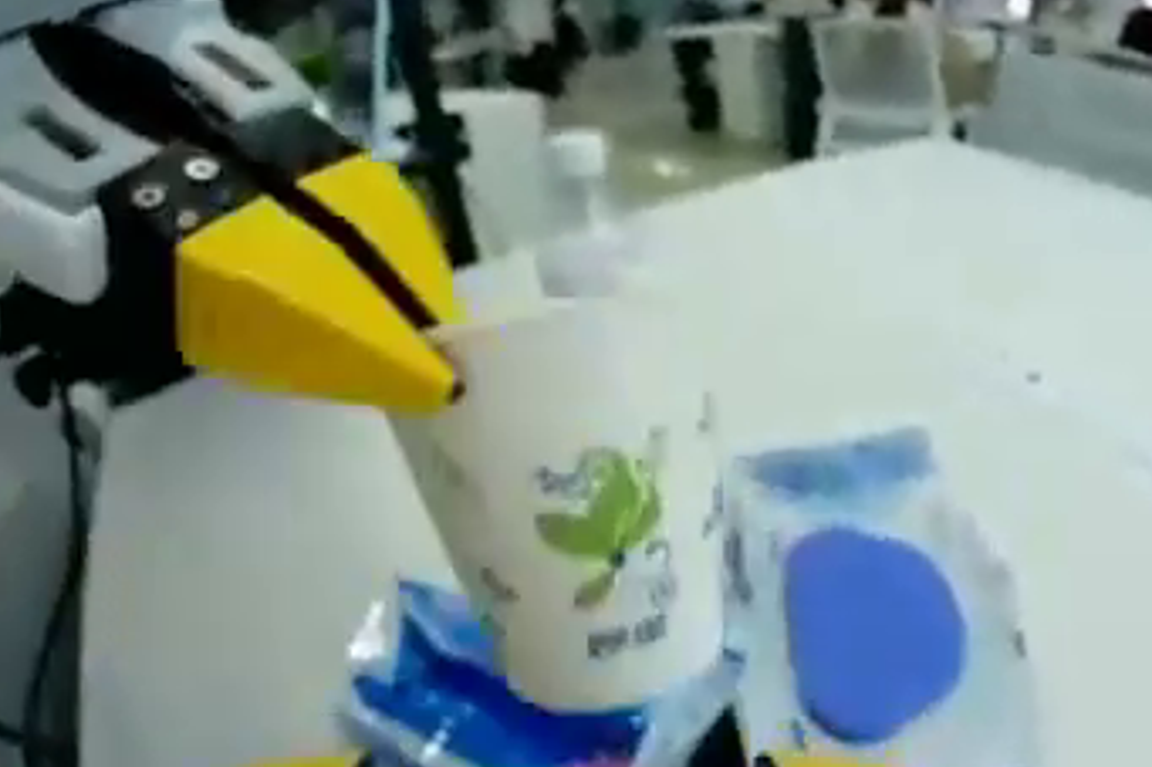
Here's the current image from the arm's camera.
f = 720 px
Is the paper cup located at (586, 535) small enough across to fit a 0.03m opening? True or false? False
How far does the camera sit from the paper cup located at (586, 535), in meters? That's 0.130m.
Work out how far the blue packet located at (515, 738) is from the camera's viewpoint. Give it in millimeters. About 236mm from the camera.
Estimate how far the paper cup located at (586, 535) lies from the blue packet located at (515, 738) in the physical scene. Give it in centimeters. Around 13.8cm.
